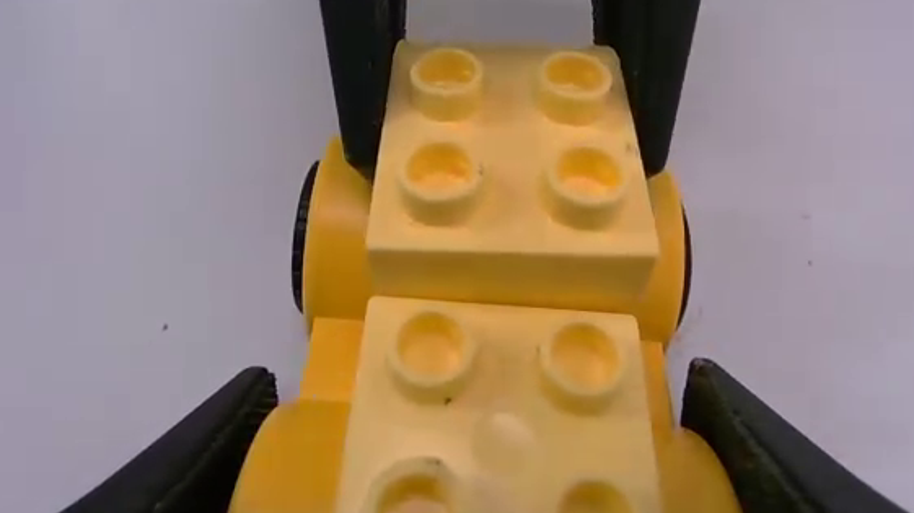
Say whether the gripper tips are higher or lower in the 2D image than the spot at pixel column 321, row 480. higher
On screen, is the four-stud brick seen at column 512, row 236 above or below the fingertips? above
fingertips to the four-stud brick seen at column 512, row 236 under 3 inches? yes
